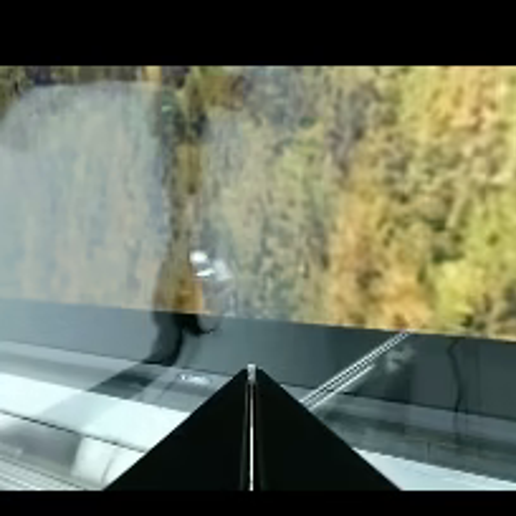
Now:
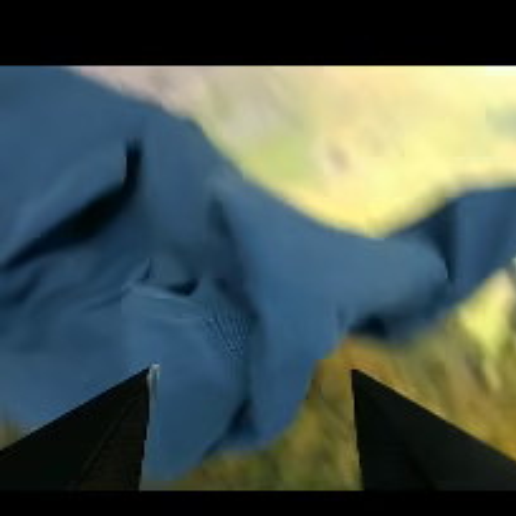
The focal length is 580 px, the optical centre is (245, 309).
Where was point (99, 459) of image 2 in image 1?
on the gripper
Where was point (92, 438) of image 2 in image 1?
on the gripper
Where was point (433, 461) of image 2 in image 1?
on the gripper
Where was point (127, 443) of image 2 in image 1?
on the gripper
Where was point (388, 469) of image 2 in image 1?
on the gripper
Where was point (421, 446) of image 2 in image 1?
on the gripper
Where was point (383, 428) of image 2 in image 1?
on the gripper
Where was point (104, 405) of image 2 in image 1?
on the gripper
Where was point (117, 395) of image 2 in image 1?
on the gripper
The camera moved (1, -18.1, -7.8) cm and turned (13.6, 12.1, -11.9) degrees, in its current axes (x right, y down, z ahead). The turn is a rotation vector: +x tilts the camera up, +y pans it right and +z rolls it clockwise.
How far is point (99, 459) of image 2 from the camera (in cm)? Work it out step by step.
Same point in image 1: it moves with the camera, so can't triangulate
Depth ≈ 14.7 cm
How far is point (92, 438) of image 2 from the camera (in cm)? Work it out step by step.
Same point in image 1: it moves with the camera, so can't triangulate
Depth ≈ 14.4 cm
